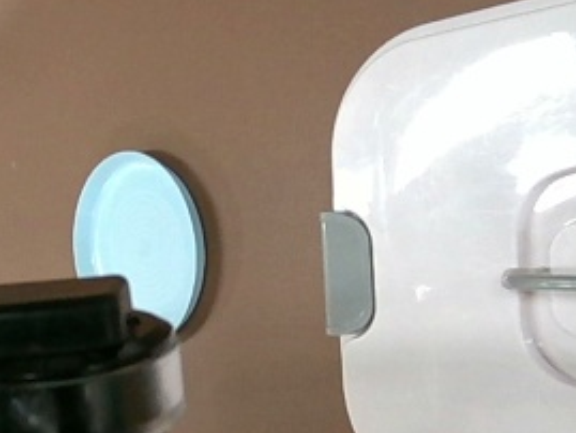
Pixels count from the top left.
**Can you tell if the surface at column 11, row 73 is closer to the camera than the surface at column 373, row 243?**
No.

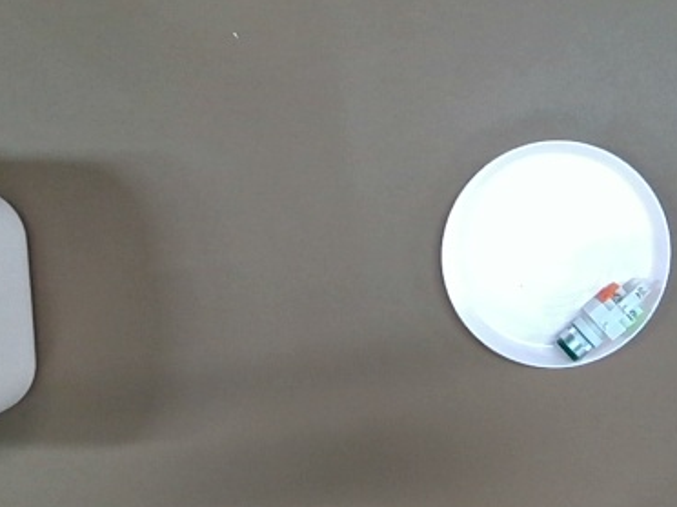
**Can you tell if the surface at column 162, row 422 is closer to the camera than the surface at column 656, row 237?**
No.

